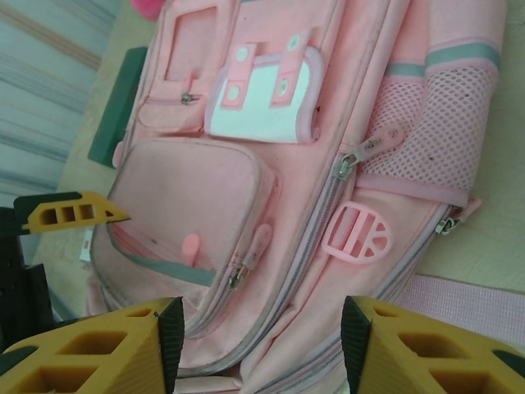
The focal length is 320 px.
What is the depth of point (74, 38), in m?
0.685
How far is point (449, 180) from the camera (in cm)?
17.3
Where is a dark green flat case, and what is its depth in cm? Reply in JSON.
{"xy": [115, 115], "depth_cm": 50.0}
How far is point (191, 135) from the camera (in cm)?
30.7
